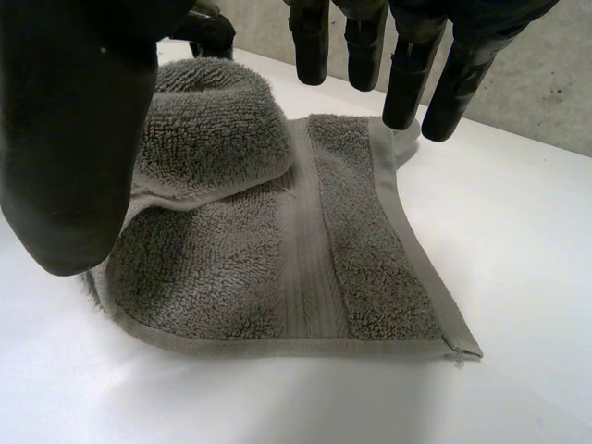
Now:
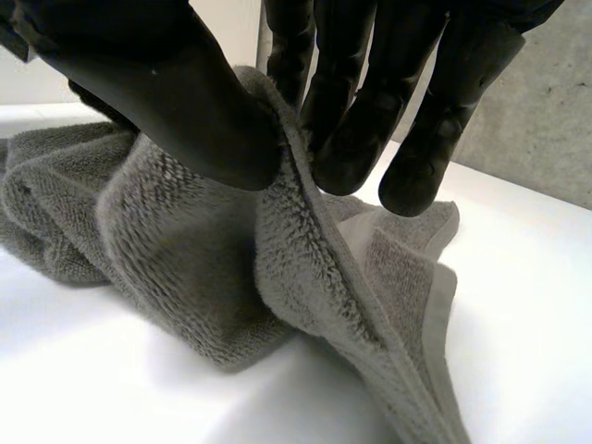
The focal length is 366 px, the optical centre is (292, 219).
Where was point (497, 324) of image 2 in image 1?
[460, 229]
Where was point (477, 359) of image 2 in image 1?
[443, 256]
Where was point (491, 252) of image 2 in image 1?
[453, 173]
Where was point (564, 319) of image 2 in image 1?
[520, 224]
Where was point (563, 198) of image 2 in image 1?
[516, 132]
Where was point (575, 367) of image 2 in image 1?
[530, 260]
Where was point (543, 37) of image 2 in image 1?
out of view
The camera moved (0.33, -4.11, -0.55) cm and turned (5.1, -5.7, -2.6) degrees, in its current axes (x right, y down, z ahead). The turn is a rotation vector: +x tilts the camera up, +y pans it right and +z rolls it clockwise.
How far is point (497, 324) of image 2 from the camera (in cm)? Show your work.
Match in image 1: (460, 229)
Lens distortion: small
Corrected for the turn = (460, 229) rotated by (-5.1, 5.7, 2.6) degrees = (506, 272)
Disparity in y = 272 − 324 = -52 px
Pixels from centre = 272 − 219 = 53 px
Depth = (focal length × move down − pixels from centre × move ahead) ÷ disparity = (366 × (-4.11) − 53 × (-0.55)) ÷ (-52) = (-1504.26 − (-29.15)) ÷ (-52) = -1475.11 ÷ (-52) = 28.4 cm
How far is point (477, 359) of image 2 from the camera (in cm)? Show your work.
Match in image 1: (443, 256)
Lens distortion: small
Corrected for the turn = (443, 256) rotated by (-5.1, 5.7, 2.6) degrees = (487, 300)
Disparity in y = 300 − 359 = -59 px
Pixels from centre = 300 − 219 = 81 px
Depth = (focal length × move down − pixels from centre × move ahead) ÷ disparity = (366 × (-4.11) − 81 × (-0.55)) ÷ (-59) = (-1504.26 − (-44.55)) ÷ (-59) = -1459.71 ÷ (-59) = 24.7 cm
